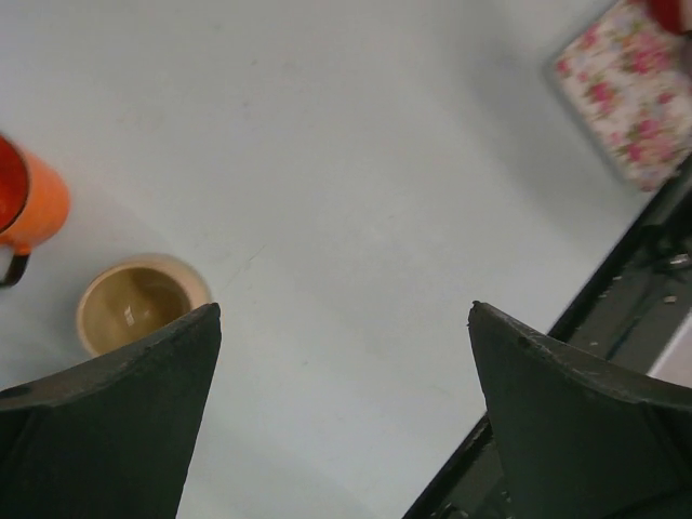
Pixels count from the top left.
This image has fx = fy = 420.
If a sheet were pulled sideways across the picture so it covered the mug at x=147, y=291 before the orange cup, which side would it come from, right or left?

right

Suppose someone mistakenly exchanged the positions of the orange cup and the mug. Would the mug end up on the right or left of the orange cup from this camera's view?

left

